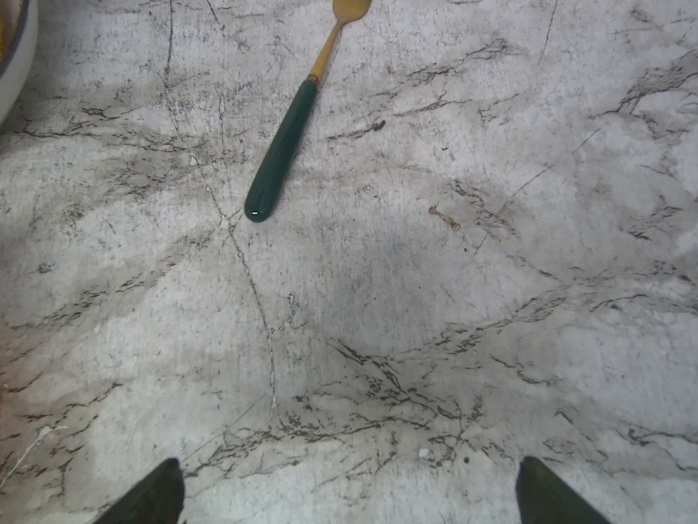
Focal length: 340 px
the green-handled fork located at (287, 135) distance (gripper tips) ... 0.164 meters.
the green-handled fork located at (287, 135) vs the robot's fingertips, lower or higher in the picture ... Higher.
